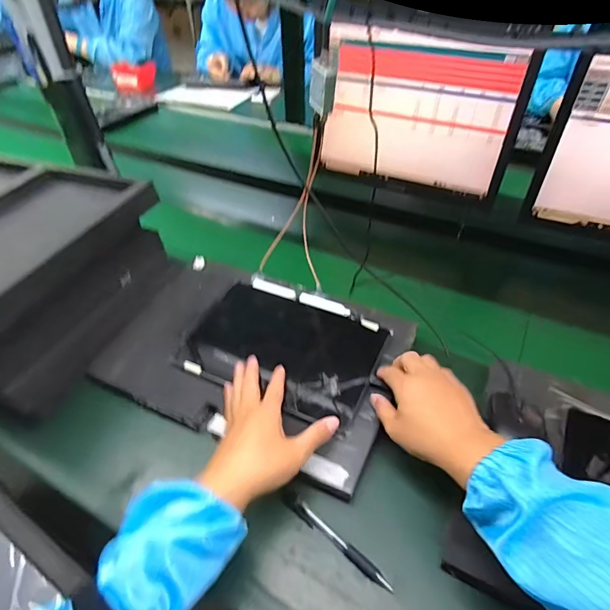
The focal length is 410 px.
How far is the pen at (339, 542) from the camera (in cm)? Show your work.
Edges: (285, 493), (392, 592)
Physical size across the view ~ 15.1 cm
Size in pixels = sqrt((392 - 285)**2 + (592 - 493)**2) = 146 px
Distance = focal length * physical size / size in pixels = 410 * 15.1 / 146 = 42.4 cm
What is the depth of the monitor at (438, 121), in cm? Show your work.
Edges: (334, 94), (514, 121)
Physical size across the view ~ 32.7 cm
Size in pixels = sqrt((514 - 334)**2 + (121 - 94)**2) = 182 px
Distance = focal length * physical size / size in pixels = 410 * 32.7 / 182 = 73.7 cm
